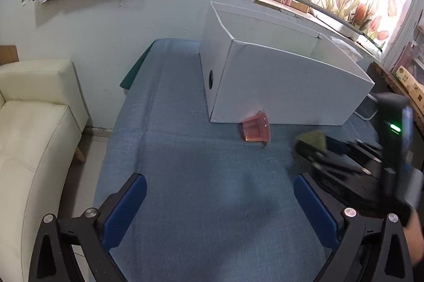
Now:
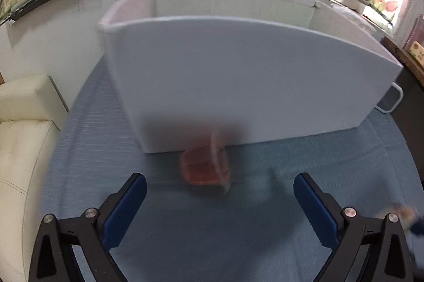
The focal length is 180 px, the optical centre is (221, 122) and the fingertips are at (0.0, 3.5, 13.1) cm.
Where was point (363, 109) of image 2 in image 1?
[345, 112]
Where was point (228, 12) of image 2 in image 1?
[257, 35]
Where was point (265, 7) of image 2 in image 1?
[283, 35]
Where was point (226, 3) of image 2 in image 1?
[257, 28]
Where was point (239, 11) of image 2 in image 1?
[265, 36]
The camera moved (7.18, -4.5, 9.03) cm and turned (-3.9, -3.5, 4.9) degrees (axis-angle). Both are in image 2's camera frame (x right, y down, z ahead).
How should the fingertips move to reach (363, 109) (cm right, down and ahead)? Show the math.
In image 1: (345, 112)
Lens distortion: too large to triangulate
Estimated depth ~ 17.3 cm
Right of the camera ~ 17.8 cm
Down from the camera ~ -1.6 cm
Offset = (right, down, depth) - fingertips = (17.8, -1.6, 17.3) - (0.0, 3.5, 13.1) = (17.8, -5.1, 4.2) cm
Would closing now pinch that exact spot? no
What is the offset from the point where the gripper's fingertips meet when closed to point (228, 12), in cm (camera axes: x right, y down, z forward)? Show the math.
In image 1: (257, 35)
Lens distortion: too large to triangulate
Estimated depth ~ 24.5 cm
Right of the camera ~ 1.1 cm
Down from the camera ~ -17.5 cm
Offset = (right, down, depth) - fingertips = (1.1, -17.5, 24.5) - (0.0, 3.5, 13.1) = (1.1, -21.0, 11.4) cm
Would closing now pinch that exact spot? no
